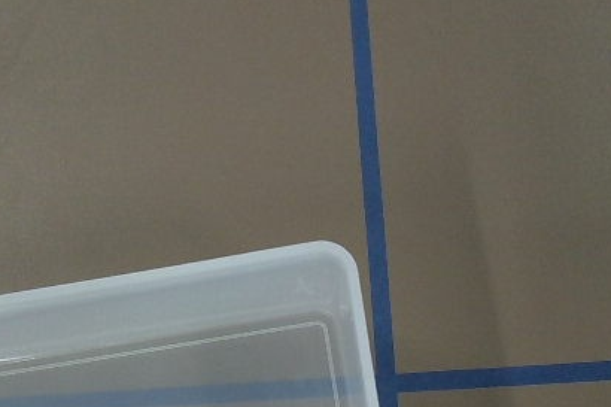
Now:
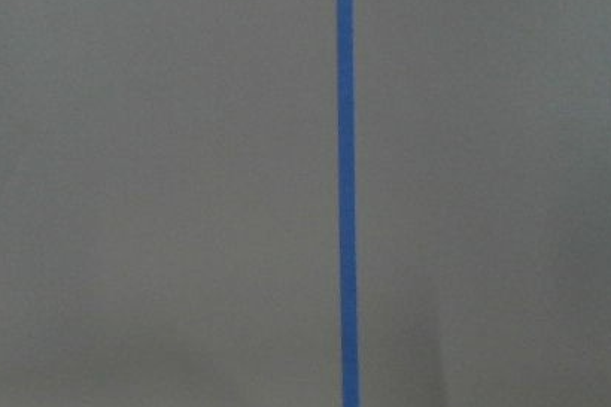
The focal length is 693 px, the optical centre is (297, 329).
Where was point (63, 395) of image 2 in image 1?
[67, 277]
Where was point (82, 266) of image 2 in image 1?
[82, 143]
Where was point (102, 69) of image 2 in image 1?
out of view
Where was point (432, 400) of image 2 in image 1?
[467, 255]
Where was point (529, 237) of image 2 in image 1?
[561, 74]
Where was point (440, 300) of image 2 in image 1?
[467, 148]
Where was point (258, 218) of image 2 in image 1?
[263, 79]
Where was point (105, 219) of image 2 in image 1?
[103, 94]
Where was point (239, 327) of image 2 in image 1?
[249, 193]
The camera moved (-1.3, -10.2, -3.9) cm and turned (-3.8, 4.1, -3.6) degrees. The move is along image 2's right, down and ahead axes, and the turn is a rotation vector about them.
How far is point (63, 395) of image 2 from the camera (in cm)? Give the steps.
Match in image 1: (67, 277)
Lens distortion: small
Without the rotation = (67, 277) rotated by (3.8, -4.1, 3.6) degrees = (14, 212)
Disparity in y = 212 − 395 = -183 px
Pixels from centre = 212 − 329 = -117 px
Depth = (focal length × move down − pixels from centre × move ahead) / disparity = (693 × (-10.2) − (-117) × (-3.9)) / (-183) = (-7068.6 − 456.3) / (-183) = -7524.9 / (-183) = 41.1 cm
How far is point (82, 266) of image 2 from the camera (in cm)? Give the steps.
Match in image 1: (82, 143)
Lens distortion: small
Without the rotation = (82, 143) rotated by (3.8, -4.1, 3.6) degrees = (35, 72)
Disparity in y = 72 − 266 = -194 px
Pixels from centre = 72 − 329 = -257 px
Depth = (focal length × move down − pixels from centre × move ahead) / disparity = (693 × (-10.2) − (-257) × (-3.9)) / (-194) = (-7068.6 − 1002.3) / (-194) = -8070.9 / (-194) = 41.6 cm
